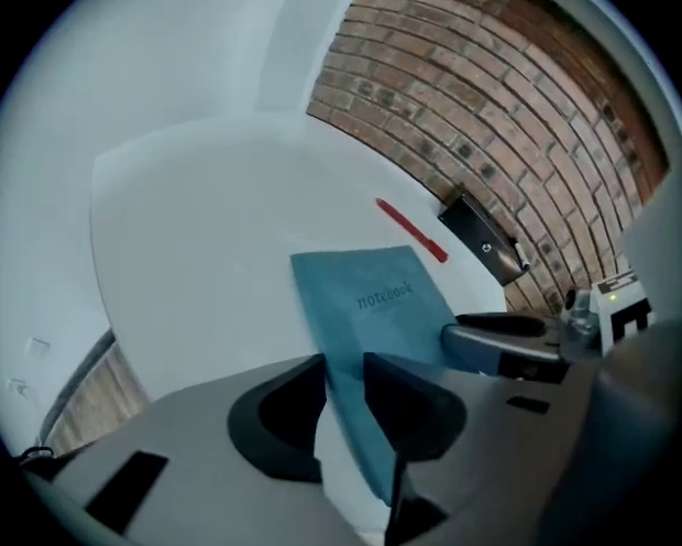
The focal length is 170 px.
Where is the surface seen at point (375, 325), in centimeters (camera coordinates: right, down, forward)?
(2.9, 4.3, 13.3)

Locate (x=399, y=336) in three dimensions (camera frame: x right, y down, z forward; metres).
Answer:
(0.051, 0.055, 0.136)

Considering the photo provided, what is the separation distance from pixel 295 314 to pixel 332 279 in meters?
0.041

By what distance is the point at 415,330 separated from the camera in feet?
0.466

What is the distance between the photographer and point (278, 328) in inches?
4.52

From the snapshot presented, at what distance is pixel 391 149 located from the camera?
0.404 m

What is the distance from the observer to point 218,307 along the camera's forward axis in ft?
0.344

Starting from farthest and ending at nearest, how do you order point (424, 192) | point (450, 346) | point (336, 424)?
1. point (424, 192)
2. point (450, 346)
3. point (336, 424)

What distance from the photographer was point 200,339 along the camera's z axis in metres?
0.090

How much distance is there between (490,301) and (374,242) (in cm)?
26.5

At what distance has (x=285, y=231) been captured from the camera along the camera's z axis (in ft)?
0.524

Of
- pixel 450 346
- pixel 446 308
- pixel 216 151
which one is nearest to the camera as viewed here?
pixel 450 346

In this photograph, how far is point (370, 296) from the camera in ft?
0.462

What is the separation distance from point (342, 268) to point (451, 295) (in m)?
0.171

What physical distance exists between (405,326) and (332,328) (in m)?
0.067

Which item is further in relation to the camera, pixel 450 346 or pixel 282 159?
pixel 282 159

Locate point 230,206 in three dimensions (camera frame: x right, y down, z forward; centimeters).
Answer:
(-11.7, -7.0, 15.0)

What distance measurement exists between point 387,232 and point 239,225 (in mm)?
180

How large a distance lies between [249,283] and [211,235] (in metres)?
0.063

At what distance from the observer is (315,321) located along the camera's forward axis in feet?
0.407

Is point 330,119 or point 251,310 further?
point 330,119

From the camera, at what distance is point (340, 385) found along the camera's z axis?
0.374ft
